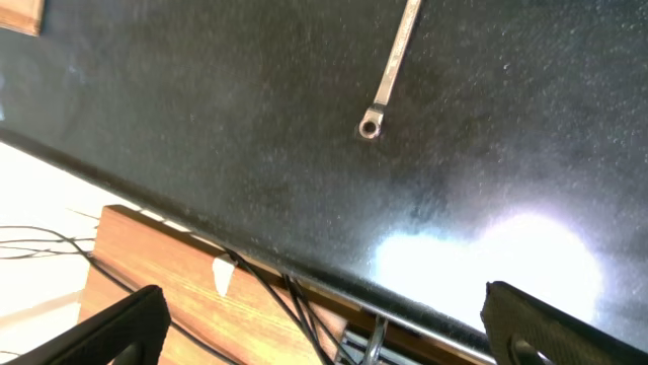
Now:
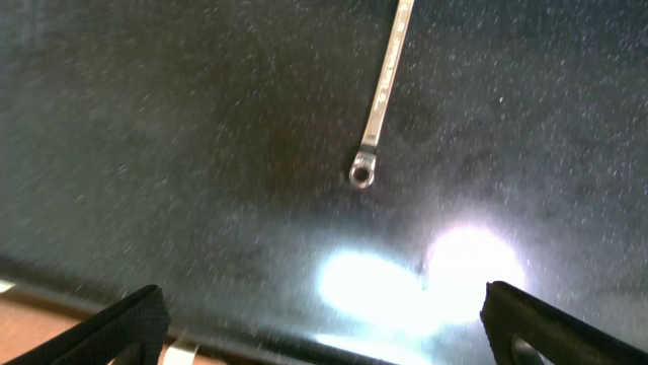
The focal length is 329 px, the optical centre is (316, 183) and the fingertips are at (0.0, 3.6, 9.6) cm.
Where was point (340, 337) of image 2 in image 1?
[343, 261]
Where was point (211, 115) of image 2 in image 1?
[258, 75]
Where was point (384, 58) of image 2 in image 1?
[398, 29]
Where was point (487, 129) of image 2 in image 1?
[489, 94]
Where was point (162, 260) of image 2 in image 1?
[215, 188]
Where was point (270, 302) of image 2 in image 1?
[291, 229]
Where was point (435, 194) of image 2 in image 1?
[435, 149]
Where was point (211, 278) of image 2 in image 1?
[248, 205]
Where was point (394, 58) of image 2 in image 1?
[407, 28]
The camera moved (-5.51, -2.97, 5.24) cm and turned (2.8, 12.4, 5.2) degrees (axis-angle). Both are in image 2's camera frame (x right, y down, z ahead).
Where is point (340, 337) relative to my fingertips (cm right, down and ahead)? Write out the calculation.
Match in image 1: (343, 261)
Lens distortion: small
Corrected for the turn = (343, 261) rotated by (-2.8, -12.4, -5.2) degrees = (279, 279)
Shift in x = 279 - 340 = -61 px
Pixels from centre = 279 - 316 = -37 px
Depth = (focal length × move right - pixels from centre × move ahead) / shift = (329 × (-5.51) - (-37) × 5.24) / (-61) = (-1812.79 - (-193.88)) / (-61) = -1618.91 / (-61) = 26.5 cm
Right of the camera = (x - centre x) × depth / focal length = (340 - 316) × 26.5 / 329 = 1.9 cm
Down from the camera = (y - centre y) × depth / focal length = (337 - 183) × 26.5 / 329 = 12.4 cm
From the fingertips = (right, down, depth) - fingertips = (1.9, 12.4, 26.5) - (0.0, 3.6, 9.6) = (1.9, 8.8, 16.9) cm
Between the fingers? no
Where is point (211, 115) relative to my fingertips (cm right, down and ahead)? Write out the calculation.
Match in image 1: (258, 75)
Lens distortion: small
Corrected for the turn = (258, 75) rotated by (-2.8, -12.4, -5.2) degrees = (172, 95)
Shift in x = 172 - 211 = -39 px
Pixels from centre = 172 - 316 = -144 px
Depth = (focal length × move right - pixels from centre × move ahead) / shift = (329 × (-5.51) - (-144) × 5.24) / (-39) = (-1812.79 - (-754.56)) / (-39) = -1058.23 / (-39) = 27.1 cm
Right of the camera = (x - centre x) × depth / focal length = (211 - 316) × 27.1 / 329 = -8.6 cm
Down from the camera = (y - centre y) × depth / focal length = (115 - 183) × 27.1 / 329 = -5.6 cm
From the fingertips = (right, down, depth) - fingertips = (-8.6, -5.6, 27.1) - (0.0, 3.6, 9.6) = (-8.6, -9.2, 17.5) cm
Between the fingers? no
